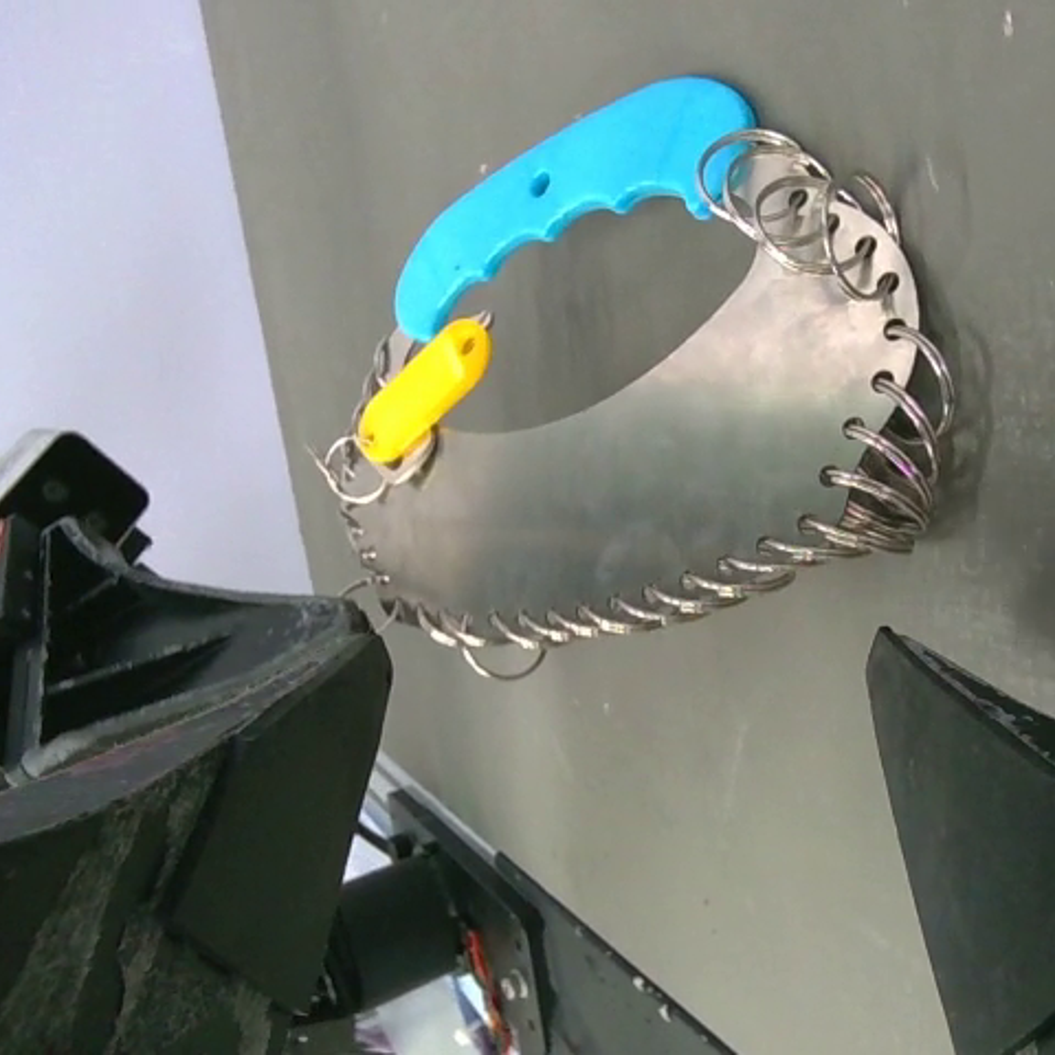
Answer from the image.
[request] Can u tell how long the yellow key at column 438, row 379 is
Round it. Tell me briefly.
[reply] Approximately 0.05 m.
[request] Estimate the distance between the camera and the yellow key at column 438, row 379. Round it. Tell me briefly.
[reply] Close to 0.22 m.
